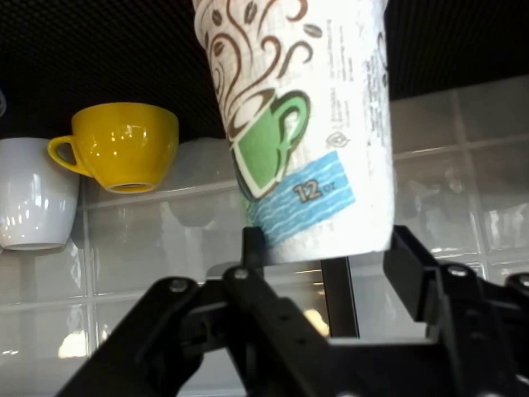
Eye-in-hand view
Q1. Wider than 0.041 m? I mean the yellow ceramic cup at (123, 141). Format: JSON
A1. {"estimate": true}

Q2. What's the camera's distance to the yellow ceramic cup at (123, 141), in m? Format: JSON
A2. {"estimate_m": 0.332}

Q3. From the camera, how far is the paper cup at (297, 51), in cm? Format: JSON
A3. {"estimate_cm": 13.9}

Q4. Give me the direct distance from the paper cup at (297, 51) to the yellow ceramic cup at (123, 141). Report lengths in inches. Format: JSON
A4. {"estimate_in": 9.0}

